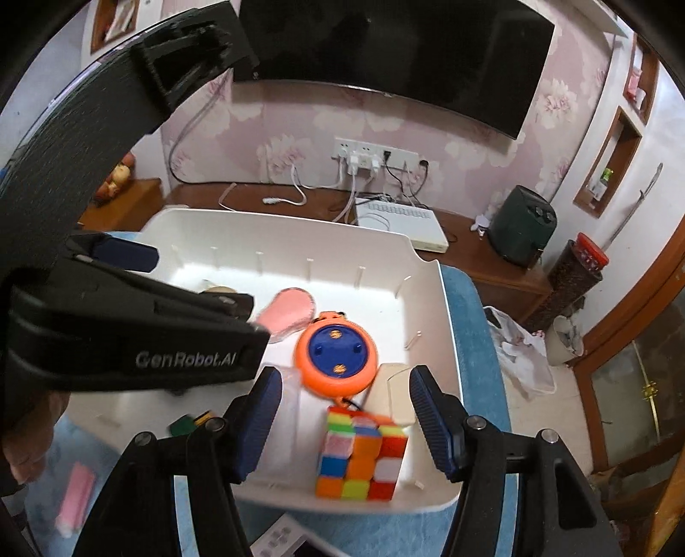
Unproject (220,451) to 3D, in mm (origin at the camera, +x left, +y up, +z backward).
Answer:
(39, -46, -65)

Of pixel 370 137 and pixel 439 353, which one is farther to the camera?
pixel 370 137

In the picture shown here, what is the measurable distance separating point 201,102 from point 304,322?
3.349 ft

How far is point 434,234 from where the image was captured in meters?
0.88

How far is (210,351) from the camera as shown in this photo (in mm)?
70

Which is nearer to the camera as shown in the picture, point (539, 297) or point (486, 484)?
point (486, 484)

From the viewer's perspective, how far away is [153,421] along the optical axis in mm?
180

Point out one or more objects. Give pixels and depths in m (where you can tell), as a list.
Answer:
- blue mat [475, 343]: 0.295 m
- colour cube [362, 454]: 0.147 m
- pink bar [77, 493]

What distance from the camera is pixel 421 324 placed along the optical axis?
0.25 meters

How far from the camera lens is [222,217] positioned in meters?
0.25

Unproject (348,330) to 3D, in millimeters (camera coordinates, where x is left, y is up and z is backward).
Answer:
(-2, -26, -241)

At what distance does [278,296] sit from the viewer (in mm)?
273

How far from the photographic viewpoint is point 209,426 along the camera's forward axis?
7.0 cm

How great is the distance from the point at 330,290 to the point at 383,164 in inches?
33.12

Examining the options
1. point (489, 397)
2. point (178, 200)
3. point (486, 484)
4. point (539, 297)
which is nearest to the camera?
point (486, 484)

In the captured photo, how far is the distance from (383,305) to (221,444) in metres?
0.26

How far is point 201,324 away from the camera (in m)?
0.07

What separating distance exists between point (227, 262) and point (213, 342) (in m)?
0.25
